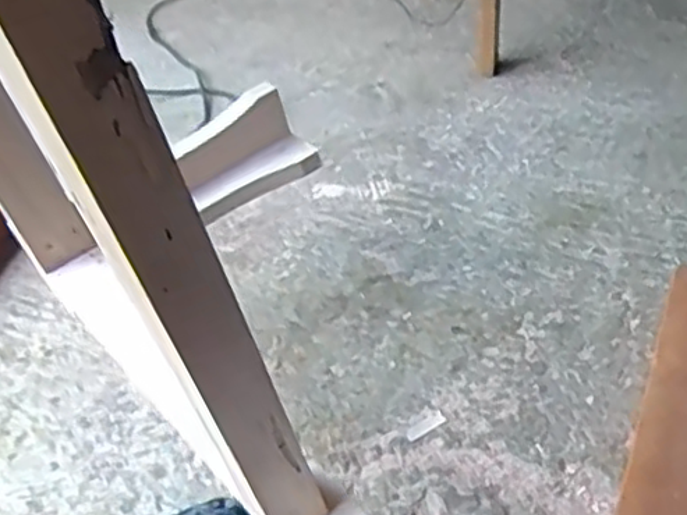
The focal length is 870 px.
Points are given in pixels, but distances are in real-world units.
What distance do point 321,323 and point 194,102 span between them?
54.5cm

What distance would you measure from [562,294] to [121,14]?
102.1 centimetres

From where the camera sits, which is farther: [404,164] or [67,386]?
[404,164]

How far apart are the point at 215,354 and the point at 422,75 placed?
1120 mm

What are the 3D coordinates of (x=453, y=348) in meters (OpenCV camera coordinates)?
(0.137, 0.113, 1.064)

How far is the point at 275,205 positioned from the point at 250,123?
247 millimetres

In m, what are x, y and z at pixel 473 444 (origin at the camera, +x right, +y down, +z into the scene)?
(0.147, 0.213, 0.968)

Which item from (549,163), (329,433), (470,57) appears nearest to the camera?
(329,433)

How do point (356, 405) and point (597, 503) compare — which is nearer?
point (597, 503)

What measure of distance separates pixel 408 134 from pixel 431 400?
52.1cm

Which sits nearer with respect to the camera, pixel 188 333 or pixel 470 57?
pixel 188 333

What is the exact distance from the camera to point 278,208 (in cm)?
128.1

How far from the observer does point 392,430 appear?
3.265 feet

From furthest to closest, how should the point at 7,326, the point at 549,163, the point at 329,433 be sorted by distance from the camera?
1. the point at 549,163
2. the point at 7,326
3. the point at 329,433

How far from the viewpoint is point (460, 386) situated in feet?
3.356

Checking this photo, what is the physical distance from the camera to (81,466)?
3.291 feet

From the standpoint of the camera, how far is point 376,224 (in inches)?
48.98

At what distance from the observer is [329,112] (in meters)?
1.466

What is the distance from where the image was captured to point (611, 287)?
1111 millimetres

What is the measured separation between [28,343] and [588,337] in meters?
0.701

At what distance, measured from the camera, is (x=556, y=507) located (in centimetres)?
90.4

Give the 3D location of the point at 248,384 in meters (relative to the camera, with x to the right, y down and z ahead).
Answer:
(-0.058, 0.079, 0.541)

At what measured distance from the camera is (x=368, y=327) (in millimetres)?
1104
